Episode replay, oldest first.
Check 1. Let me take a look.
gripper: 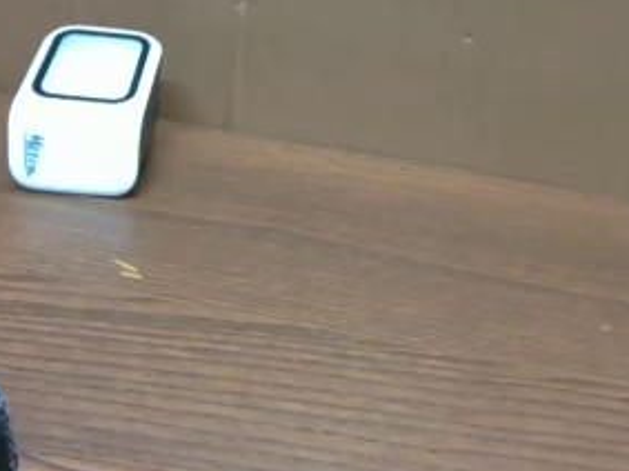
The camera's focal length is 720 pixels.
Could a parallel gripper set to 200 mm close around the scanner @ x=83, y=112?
yes

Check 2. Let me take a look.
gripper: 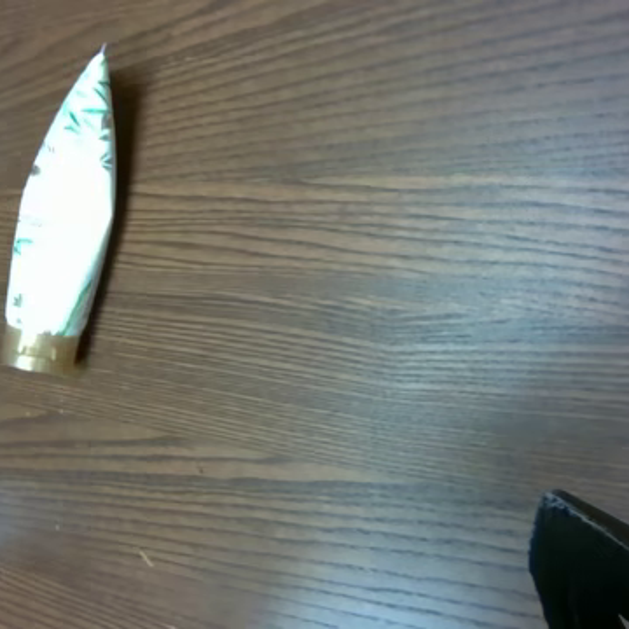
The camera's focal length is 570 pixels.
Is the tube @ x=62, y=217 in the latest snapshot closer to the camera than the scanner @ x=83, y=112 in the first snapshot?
yes

